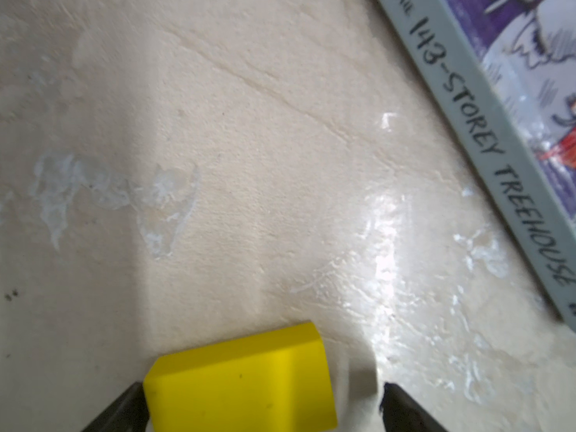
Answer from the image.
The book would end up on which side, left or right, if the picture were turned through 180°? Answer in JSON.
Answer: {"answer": "left"}
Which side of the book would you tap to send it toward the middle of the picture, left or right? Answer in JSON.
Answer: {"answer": "right"}
